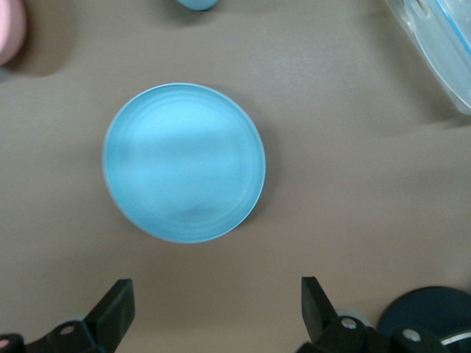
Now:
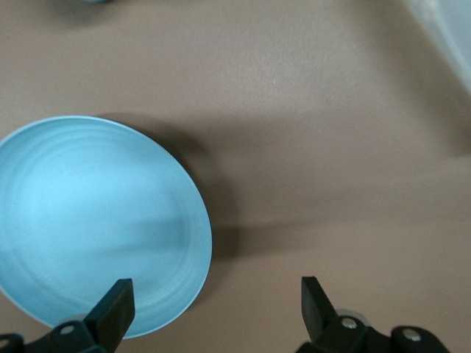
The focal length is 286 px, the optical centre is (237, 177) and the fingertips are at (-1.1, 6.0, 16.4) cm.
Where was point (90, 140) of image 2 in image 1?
[183, 101]
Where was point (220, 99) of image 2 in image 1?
[274, 78]
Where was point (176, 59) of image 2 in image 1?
[247, 50]
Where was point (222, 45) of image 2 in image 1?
[278, 41]
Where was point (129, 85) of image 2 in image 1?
[215, 65]
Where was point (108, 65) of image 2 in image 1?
[203, 51]
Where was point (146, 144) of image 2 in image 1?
[224, 105]
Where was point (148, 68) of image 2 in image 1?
[229, 54]
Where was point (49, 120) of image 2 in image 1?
[163, 86]
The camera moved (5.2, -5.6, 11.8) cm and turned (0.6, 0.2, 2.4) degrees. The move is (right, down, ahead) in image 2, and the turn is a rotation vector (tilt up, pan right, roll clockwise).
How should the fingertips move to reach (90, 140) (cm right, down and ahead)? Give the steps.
In image 1: (183, 101)
Lens distortion: small
Corrected for the turn = (183, 101) rotated by (-0.6, -0.2, -2.4) degrees = (179, 106)
Parallax in x = 179 - 90 = 89 px
Pixels from centre = 179 - 237 = -58 px
Depth = (focal length * move right - pixels from centre * move ahead) / parallax = (286 * 5.2 - (-58) * 11.8) / 89 = (1487.2 - (-684.4)) / 89 = 2171.6 / 89 = 24.4 cm
Right of the camera ≈ -12.7 cm
Down from the camera ≈ -3.2 cm
From the fingertips = (right, down, depth) - fingertips = (-12.7, -3.2, 24.4) - (-1.1, 6.0, 16.4) = (-11.6, -9.2, 8.0) cm
Between the fingers? no
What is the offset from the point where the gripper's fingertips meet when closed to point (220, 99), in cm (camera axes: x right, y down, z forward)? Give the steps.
In image 1: (274, 78)
Lens distortion: small
Corrected for the turn = (274, 78) rotated by (-0.6, -0.2, -2.4) degrees = (269, 80)
Parallax in x = 269 - 220 = 49 px
Pixels from centre = 269 - 237 = 32 px
Depth = (focal length * move right - pixels from centre * move ahead) / parallax = (286 * 5.2 - 32 * 11.8) / 49 = (1487.2 - 377.6) / 49 = 1109.6 / 49 = 22.6 cm
Right of the camera = (x - centre x) * depth / focal length = (220 - 237) * 22.6 / 286 = -1.3 cm
Down from the camera = (y - centre y) * depth / focal length = (99 - 177) * 22.6 / 286 = -6.2 cm
From the fingertips = (right, down, depth) - fingertips = (-1.3, -6.2, 22.6) - (-1.1, 6.0, 16.4) = (-0.2, -12.2, 6.2) cm
Between the fingers? no
